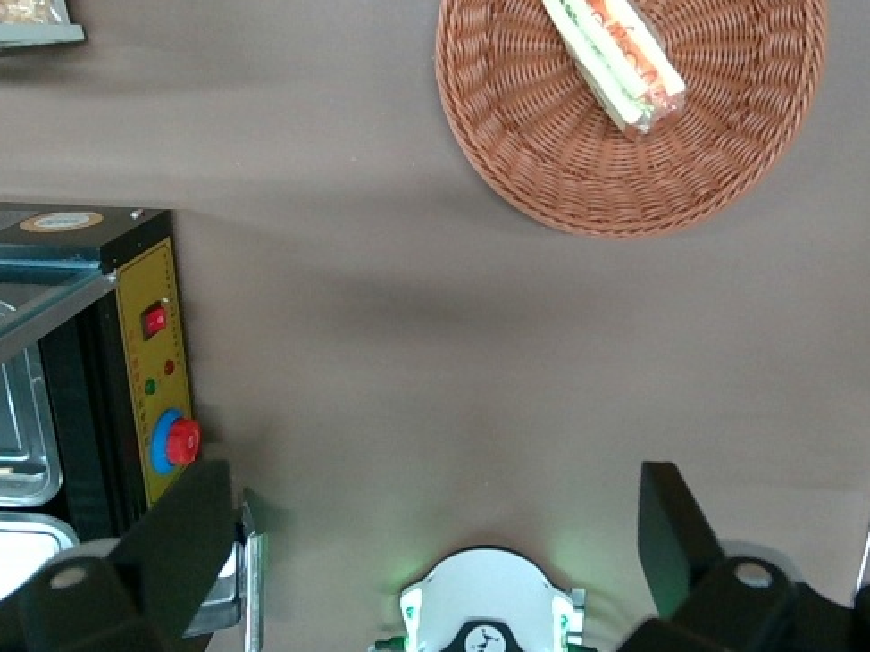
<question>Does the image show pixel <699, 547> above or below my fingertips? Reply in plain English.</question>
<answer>In the image, pixel <699, 547> is below the fingertips.</answer>
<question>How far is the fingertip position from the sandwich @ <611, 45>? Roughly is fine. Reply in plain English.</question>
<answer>The distance separating the sandwich @ <611, 45> from the fingertips is 39 cm.</answer>
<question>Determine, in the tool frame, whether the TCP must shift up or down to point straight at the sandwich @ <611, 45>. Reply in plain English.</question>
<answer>For pointing at the sandwich @ <611, 45>, the required vertical shift in the gripper's own frame is up.</answer>
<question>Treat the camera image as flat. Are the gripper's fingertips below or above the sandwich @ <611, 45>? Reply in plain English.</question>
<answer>In the camera image, the gripper's fingertips are below the sandwich @ <611, 45>.</answer>
